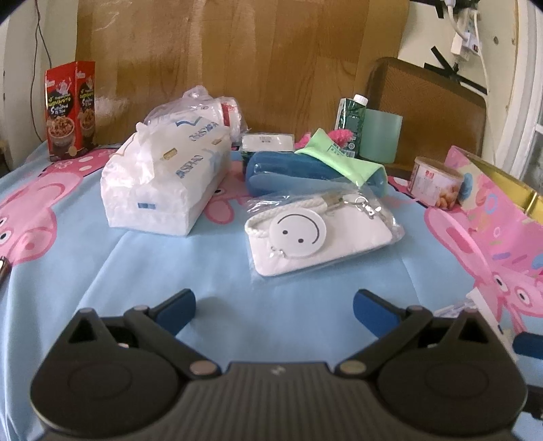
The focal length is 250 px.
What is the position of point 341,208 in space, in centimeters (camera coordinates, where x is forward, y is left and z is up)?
(20.2, -5.2, 2.0)

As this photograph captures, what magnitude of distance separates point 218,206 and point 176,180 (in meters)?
0.066

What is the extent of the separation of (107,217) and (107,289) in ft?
0.260

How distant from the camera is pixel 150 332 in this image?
7.3 centimetres

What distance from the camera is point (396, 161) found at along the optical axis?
49.9 centimetres

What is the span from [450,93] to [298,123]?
0.367m

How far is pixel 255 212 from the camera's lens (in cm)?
23.4

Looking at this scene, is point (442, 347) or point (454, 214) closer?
point (442, 347)

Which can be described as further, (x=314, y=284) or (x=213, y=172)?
(x=213, y=172)

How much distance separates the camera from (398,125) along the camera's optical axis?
1.345ft

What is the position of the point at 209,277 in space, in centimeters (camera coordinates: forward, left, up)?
(16.4, 4.6, -3.0)

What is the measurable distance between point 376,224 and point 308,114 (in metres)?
0.373

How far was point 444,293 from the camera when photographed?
0.169m

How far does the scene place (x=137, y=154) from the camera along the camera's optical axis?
16.4 centimetres

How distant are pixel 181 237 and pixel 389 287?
0.543 ft

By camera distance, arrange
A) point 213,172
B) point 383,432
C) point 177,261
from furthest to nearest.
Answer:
1. point 213,172
2. point 177,261
3. point 383,432

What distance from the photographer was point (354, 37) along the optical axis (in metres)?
0.372

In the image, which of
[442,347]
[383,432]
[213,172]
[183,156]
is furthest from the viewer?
[213,172]

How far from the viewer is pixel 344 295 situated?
0.536 ft

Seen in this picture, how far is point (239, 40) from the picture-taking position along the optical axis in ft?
1.258

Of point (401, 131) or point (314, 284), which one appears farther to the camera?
point (401, 131)

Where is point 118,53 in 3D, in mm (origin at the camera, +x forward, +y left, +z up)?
(366, 350, 394)

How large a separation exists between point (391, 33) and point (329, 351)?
56.3cm
